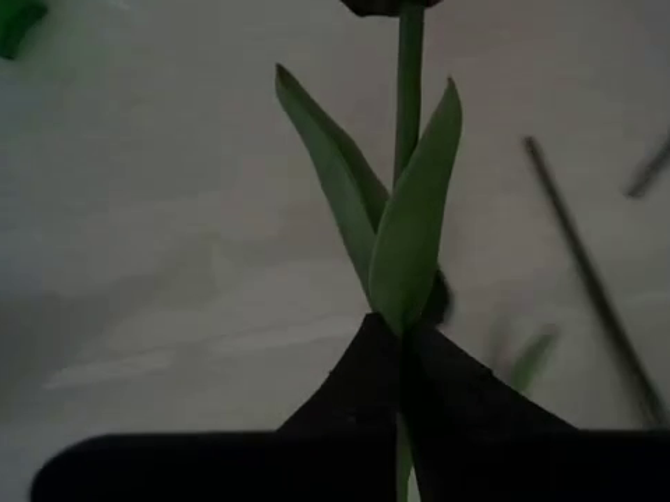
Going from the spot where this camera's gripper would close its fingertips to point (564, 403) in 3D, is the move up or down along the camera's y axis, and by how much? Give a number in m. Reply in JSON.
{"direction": "down", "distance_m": 0.071}

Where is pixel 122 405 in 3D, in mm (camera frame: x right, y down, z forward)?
(-128, 93, 277)

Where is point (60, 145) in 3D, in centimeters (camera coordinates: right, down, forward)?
(-15.1, -5.8, 25.7)

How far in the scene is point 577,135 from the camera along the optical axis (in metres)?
0.239

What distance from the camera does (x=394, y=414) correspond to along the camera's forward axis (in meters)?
0.060

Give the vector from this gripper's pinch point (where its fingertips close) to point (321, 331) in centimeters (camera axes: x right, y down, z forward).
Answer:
(-2.3, 2.6, 15.4)

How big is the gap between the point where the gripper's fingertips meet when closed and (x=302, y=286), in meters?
0.155

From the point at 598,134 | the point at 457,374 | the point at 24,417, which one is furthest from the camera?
the point at 24,417

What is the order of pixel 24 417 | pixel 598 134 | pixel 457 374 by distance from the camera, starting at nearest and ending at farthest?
pixel 457 374, pixel 598 134, pixel 24 417

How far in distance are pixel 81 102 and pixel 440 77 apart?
195mm

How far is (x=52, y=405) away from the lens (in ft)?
0.917

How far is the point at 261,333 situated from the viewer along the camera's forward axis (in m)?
0.265

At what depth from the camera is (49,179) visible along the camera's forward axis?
0.259 metres

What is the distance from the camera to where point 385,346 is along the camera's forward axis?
8.3 cm

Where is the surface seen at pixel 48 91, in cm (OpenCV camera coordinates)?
(-15.6, -8.7, 25.3)

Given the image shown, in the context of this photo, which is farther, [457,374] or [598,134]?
[598,134]

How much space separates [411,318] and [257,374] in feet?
0.624

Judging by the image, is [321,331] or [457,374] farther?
[321,331]

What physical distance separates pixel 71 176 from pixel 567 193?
0.905 ft

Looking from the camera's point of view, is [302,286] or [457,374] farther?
[302,286]

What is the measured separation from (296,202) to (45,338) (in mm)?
170

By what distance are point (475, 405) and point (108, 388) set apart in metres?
0.272

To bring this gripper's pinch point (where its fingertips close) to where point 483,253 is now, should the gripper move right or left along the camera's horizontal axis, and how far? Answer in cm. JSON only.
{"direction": "right", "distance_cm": 6.8}

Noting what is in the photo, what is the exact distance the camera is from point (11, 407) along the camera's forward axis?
0.282 metres

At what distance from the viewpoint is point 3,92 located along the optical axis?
0.254m

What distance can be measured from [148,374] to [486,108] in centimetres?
24.7

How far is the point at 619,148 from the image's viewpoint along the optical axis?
23.8 centimetres
